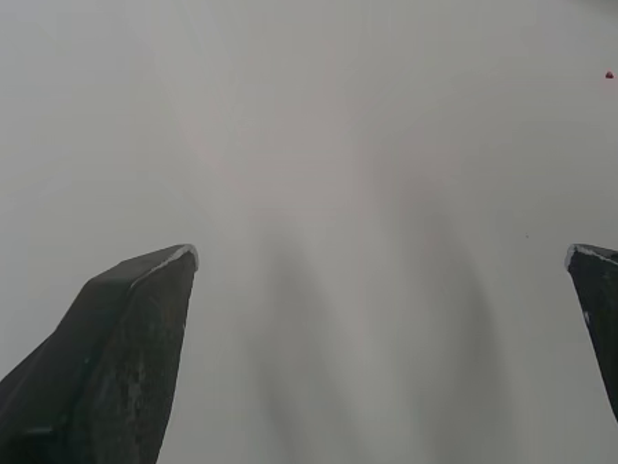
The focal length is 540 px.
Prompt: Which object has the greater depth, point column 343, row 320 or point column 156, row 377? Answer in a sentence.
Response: Of the two, point column 343, row 320 and point column 156, row 377, the farther is point column 343, row 320.

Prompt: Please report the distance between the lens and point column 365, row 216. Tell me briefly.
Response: Point column 365, row 216 sits 14.5 centimetres from the camera.

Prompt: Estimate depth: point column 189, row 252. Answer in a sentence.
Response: Point column 189, row 252 appears at a camera distance of 9.9 centimetres.

